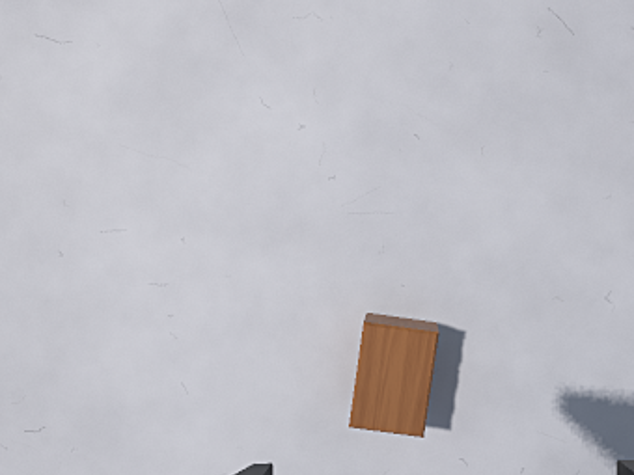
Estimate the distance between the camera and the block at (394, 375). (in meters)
About 0.325 meters from the camera.

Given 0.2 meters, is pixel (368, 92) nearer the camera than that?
No

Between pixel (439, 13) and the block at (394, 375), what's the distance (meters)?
~0.198 meters

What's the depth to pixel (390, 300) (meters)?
It's about 0.352 meters away.

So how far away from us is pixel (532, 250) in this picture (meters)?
It's about 0.340 meters away.

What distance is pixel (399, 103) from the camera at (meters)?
Maybe 0.345 meters.

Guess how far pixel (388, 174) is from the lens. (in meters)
Pixel (388, 174) sits about 0.348 meters away.

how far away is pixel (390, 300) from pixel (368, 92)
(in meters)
approx 0.118 meters

